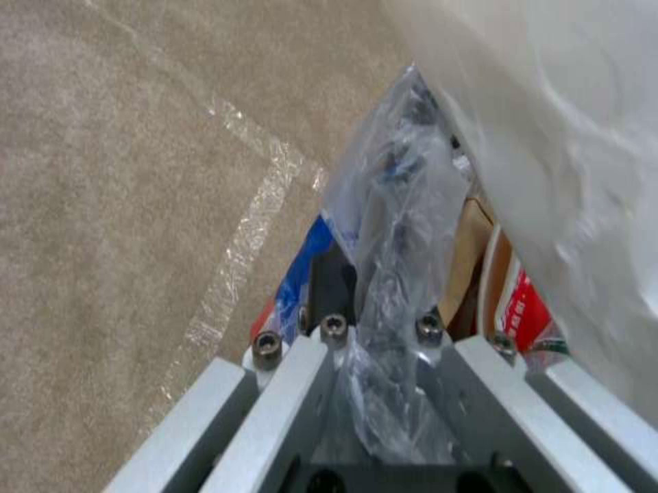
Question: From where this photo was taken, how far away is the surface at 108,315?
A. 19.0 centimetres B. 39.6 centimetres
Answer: B. 39.6 centimetres

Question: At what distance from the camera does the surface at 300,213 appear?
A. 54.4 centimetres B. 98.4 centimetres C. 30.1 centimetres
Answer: A. 54.4 centimetres

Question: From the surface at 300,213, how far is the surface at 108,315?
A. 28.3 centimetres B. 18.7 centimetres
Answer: A. 28.3 centimetres

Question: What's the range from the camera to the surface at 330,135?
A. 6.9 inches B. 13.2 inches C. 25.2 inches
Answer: C. 25.2 inches

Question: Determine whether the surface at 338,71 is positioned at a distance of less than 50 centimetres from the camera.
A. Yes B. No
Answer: B. No

